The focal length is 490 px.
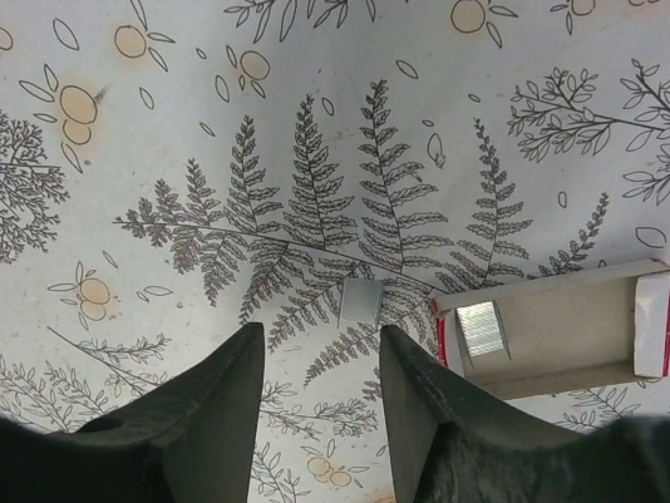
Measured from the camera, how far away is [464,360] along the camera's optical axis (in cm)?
16.1

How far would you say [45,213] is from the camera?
5.97 inches

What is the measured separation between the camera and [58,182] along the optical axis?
0.148 metres

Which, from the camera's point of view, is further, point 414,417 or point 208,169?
point 208,169

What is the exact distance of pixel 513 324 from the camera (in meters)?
0.158

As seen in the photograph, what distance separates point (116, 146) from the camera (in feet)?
0.468

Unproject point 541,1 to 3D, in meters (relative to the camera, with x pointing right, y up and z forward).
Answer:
(0.051, 0.061, 0.124)

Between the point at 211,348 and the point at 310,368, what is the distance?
3.5cm

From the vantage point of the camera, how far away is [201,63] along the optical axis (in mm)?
133

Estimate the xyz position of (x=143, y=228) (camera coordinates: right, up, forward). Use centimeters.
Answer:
(-6.0, 0.7, 15.2)

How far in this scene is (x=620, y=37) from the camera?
126 mm

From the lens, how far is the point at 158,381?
17.5 centimetres

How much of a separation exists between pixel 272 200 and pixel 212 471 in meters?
0.085

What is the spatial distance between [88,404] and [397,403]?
0.132 metres

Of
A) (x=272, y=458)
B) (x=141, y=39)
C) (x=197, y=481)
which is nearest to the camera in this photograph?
(x=197, y=481)

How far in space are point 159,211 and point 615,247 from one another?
0.138 m

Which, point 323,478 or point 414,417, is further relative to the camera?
point 323,478

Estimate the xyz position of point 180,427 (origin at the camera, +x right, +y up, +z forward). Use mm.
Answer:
(-23, -26, 71)

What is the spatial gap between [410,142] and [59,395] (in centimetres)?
15.7

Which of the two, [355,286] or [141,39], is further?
[355,286]

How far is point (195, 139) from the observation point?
14.1cm

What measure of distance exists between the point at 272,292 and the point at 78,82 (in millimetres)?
82

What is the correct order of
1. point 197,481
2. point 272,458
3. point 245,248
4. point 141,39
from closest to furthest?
point 197,481 → point 141,39 → point 245,248 → point 272,458
